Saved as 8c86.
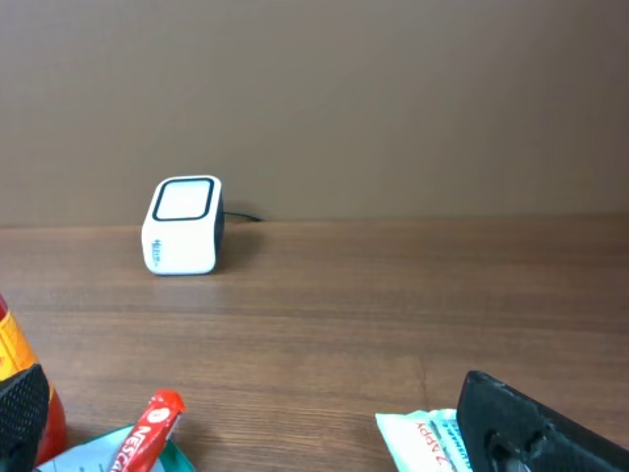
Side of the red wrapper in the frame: left.
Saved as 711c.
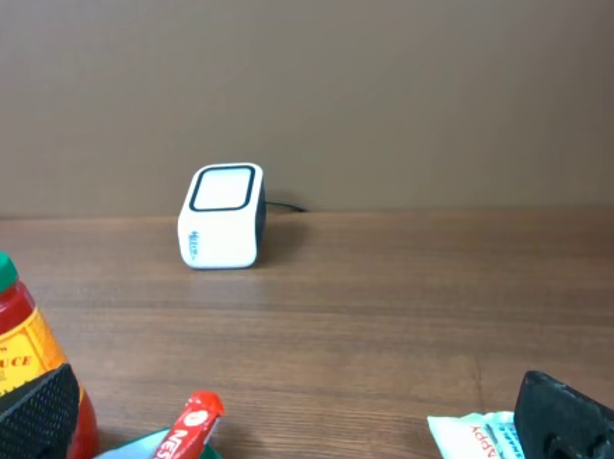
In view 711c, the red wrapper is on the left.
